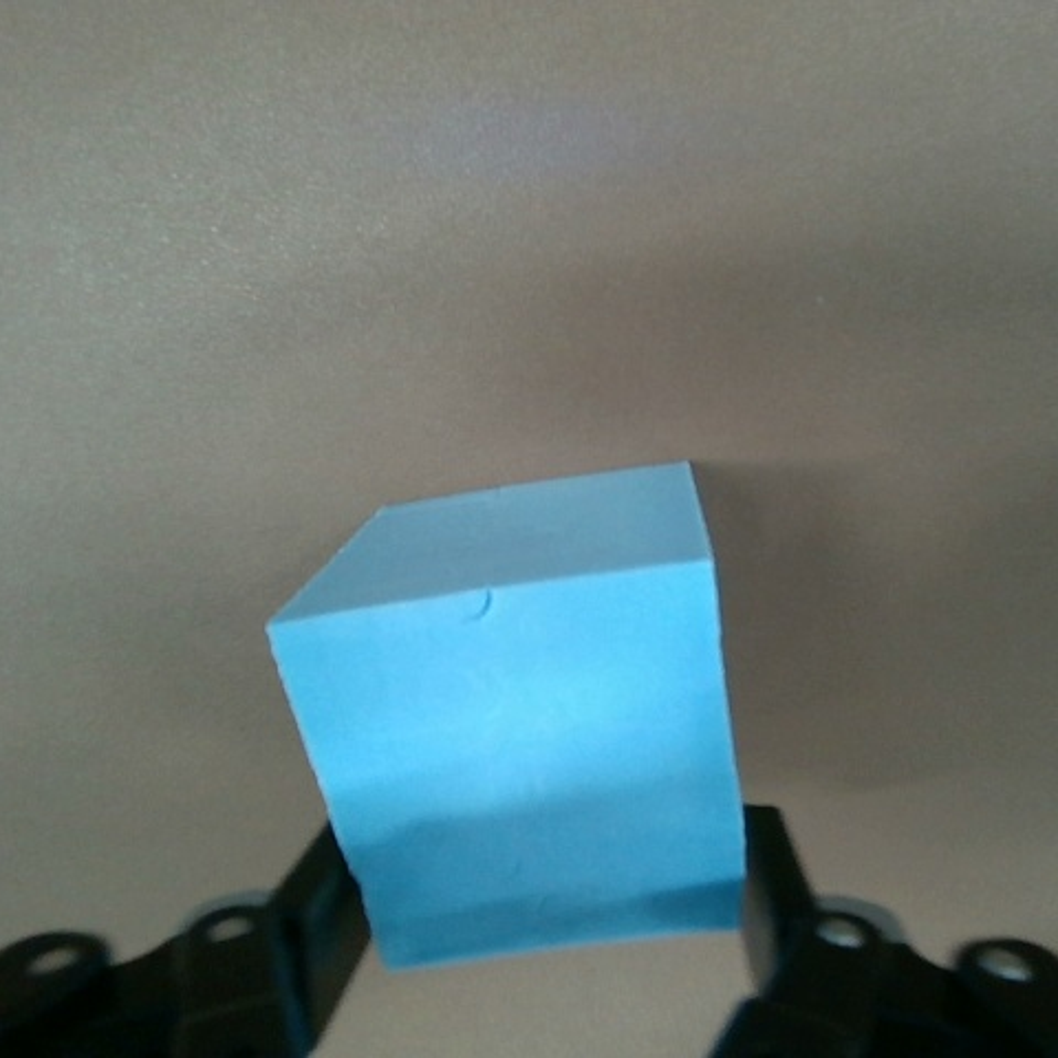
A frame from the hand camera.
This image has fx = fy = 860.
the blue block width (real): 6 centimetres
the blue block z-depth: 12 centimetres
